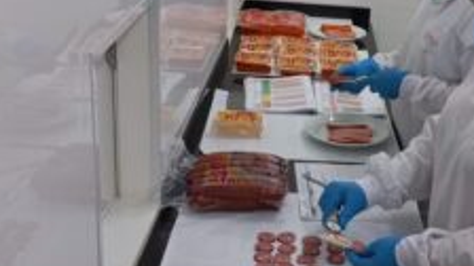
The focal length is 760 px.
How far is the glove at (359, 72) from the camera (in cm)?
236.9
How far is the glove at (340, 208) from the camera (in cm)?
157.2
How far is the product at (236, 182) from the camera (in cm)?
176.8
